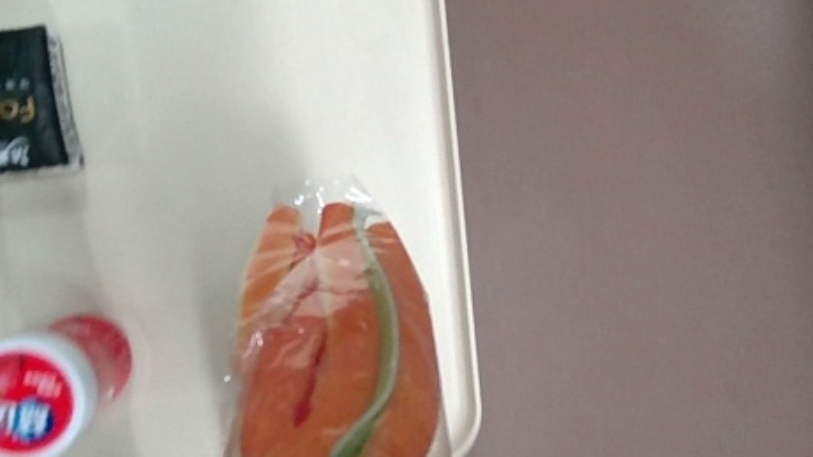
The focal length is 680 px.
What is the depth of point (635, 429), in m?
0.40
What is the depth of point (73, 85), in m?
0.36
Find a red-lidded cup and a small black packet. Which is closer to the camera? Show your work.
Red-lidded cup: at (29, 392), depth ~ 28.5 cm
Small black packet: at (6, 80), depth ~ 33.3 cm
Comparison: 28.5 < 33.3
Closer to the camera: red-lidded cup
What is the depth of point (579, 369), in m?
0.40
